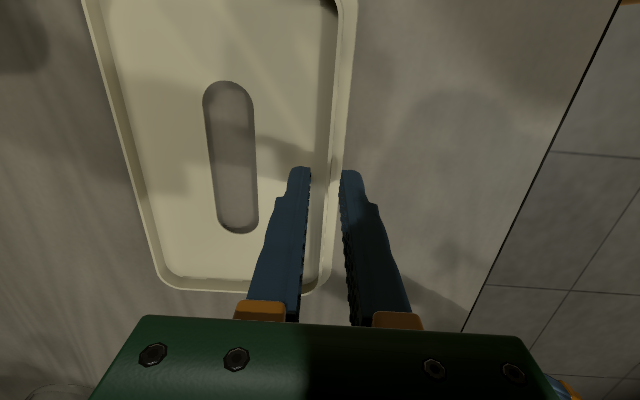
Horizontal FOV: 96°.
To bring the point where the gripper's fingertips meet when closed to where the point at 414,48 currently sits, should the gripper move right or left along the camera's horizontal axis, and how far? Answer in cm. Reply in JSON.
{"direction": "right", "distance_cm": 4.6}

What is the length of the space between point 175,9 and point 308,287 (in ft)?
0.60

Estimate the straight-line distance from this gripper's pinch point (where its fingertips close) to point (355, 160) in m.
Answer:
0.03

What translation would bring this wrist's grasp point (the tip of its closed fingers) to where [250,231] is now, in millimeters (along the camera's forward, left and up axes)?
(38, 52, -33)

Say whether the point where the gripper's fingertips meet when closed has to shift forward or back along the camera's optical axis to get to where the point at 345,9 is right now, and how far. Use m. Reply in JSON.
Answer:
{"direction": "back", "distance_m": 0.029}

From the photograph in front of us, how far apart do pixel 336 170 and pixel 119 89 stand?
4.93 inches

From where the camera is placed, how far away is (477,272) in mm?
221

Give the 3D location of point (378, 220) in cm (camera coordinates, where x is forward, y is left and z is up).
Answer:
(11.8, -2.4, -0.8)

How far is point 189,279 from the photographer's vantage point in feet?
0.72

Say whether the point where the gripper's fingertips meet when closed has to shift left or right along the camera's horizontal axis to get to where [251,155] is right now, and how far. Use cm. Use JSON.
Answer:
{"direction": "left", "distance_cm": 4.5}

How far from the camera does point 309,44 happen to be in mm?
144

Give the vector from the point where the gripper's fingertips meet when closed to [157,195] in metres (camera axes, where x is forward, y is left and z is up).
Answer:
(0.018, 0.107, -0.008)

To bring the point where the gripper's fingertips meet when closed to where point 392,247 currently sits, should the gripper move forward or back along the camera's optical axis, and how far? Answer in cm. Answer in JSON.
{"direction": "forward", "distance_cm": 4.3}

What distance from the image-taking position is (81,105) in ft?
0.54

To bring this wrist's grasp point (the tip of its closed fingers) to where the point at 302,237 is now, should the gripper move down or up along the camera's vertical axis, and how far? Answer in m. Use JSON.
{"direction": "down", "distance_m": 0.024}

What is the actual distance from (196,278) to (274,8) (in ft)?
0.61

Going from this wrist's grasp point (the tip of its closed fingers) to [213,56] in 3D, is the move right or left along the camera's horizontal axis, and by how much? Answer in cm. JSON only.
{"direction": "left", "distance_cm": 5.7}

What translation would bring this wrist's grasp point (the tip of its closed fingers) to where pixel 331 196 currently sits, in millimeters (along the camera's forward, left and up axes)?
(20, -5, -8)

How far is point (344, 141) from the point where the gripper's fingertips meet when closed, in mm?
27

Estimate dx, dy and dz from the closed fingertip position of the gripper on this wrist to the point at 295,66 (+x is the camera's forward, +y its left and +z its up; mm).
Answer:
(-19, 15, 57)
